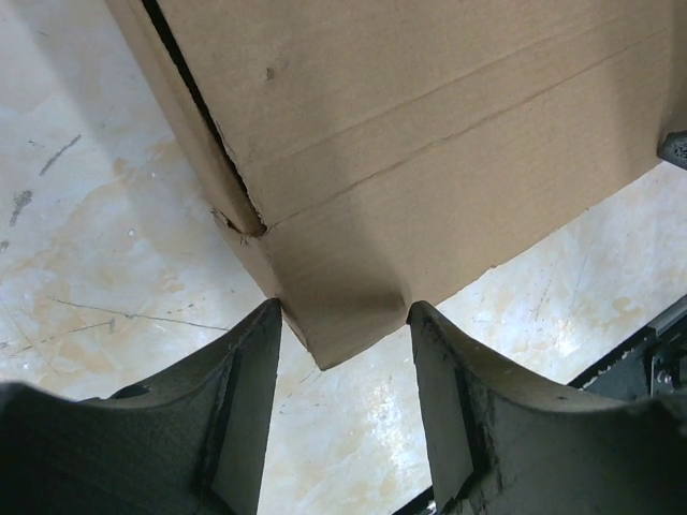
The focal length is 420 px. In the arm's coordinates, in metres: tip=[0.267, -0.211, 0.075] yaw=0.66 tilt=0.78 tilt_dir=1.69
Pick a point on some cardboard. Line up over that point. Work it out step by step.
Cardboard: pixel (384, 147)
Where the gripper would land: (351, 312)
Gap right in the picture: about 0.009 m
Gap up in the picture: about 0.056 m
Picture right, in the arm's axes = (cos(yaw), sin(yaw)) = (cos(0.66), sin(0.66)) = (0.790, 0.613)
Picture up, in the arm's axes = (-sin(yaw), cos(yaw)) = (-0.613, 0.790)
Move = gap right * picture right + gap up * picture up = 0.009 * (0.790, 0.613) + 0.056 * (-0.613, 0.790) = (-0.027, 0.050) m
Goal = tip + move = (0.267, -0.211) + (-0.027, 0.050) = (0.240, -0.161) m
Length of the move = sqrt((-0.027)^2 + 0.050^2) = 0.057 m
Lined up already (within 0.02 m)? 0.057 >= 0.02, so no
